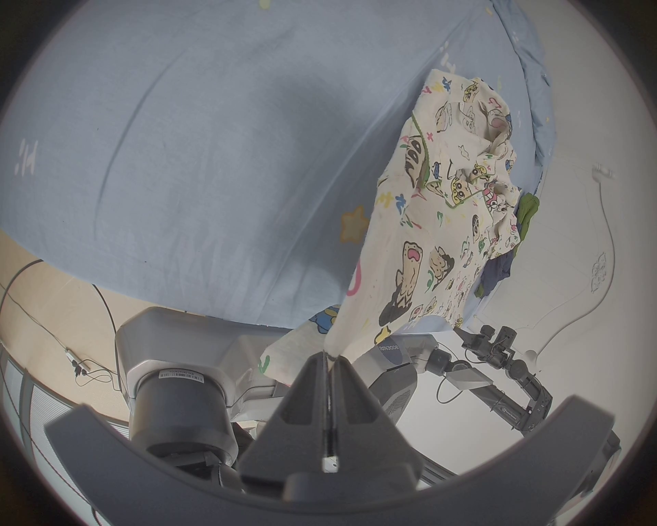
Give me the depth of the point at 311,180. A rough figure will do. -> The point at 311,180 is at a depth of 13 cm.
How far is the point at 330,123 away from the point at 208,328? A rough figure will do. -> The 3D distance between the point at 330,123 and the point at 208,328 comes to 21 cm.
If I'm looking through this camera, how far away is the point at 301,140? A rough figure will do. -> The distance from the camera to the point at 301,140 is 11 cm.
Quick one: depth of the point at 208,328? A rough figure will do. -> From the lens, the point at 208,328 is about 15 cm away.
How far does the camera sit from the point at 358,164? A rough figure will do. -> The z-distance from the camera to the point at 358,164 is 14 cm.
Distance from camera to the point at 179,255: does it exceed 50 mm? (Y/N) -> Y
